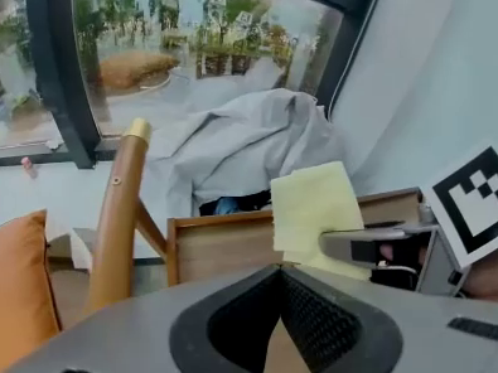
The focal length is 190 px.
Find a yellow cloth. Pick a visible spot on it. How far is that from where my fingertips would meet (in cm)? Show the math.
Where the fingertips would meet: at (287, 260), depth: about 11.0 cm
Yellow cloth: at (314, 202), depth: about 20.5 cm
Forward = object depth - fingertip depth = 20.5 - 11.0 = 9.5 cm
Right of the fingertips: about 3.6 cm
Down from the fingertips: about -2.1 cm
Straight-line distance = sqrt(forward^2 + right^2 + down^2) = sqrt(9.5^2 + 3.6^2 + (-2.1)^2) = 10.4 cm
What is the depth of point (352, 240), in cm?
16.5
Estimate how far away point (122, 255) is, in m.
0.098
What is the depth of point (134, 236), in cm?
11.6
